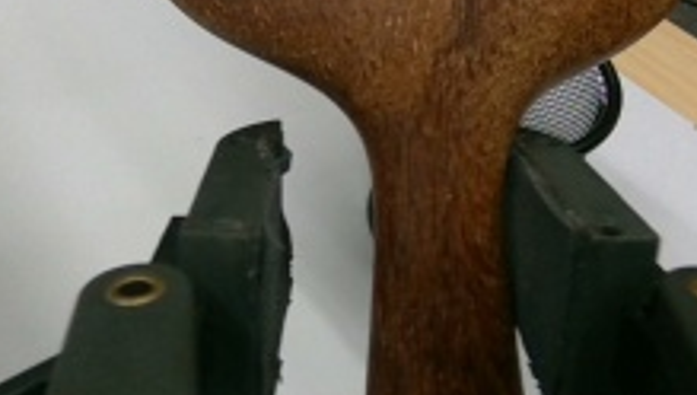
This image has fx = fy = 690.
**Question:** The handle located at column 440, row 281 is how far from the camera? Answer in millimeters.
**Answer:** 84 millimeters

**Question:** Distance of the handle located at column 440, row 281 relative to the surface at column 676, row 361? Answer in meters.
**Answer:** 0.028 meters

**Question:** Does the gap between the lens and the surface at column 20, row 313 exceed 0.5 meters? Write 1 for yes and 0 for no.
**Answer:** 0

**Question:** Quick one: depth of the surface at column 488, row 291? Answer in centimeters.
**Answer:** 8.5 centimeters

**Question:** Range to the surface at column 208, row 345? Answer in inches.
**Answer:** 3.0 inches

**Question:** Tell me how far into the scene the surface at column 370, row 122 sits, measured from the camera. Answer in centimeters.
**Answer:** 8.5 centimeters

